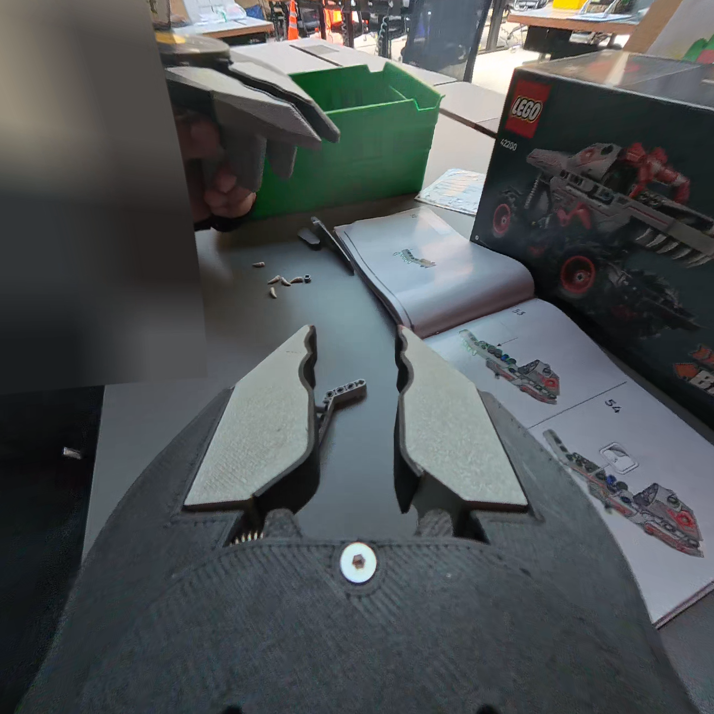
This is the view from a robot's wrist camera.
Operator: Let me know the depth of the surface at (367,356).
Robot: Roughly 24.2cm from the viewpoint.
Operator: Tell me: the surface at (1,667) or the surface at (37,519), which is nearer the camera?
Robot: It's the surface at (1,667).
Operator: the depth at the surface at (650,622)?
Robot: Close to 4.7cm.
Operator: Is the surface at (533,676) less than 7cm out from the lens? Reply YES or NO.
Robot: YES
Operator: What's the camera depth reading for the surface at (347,49)?
Robot: 115.0cm, roughly.
Operator: How far does the camera sit from the surface at (580,629)?
Robot: I'd estimate 4.3cm.
Operator: Please estimate how far the surface at (37,519) lies from the surface at (650,622).
Robot: Estimated: 35.0cm.
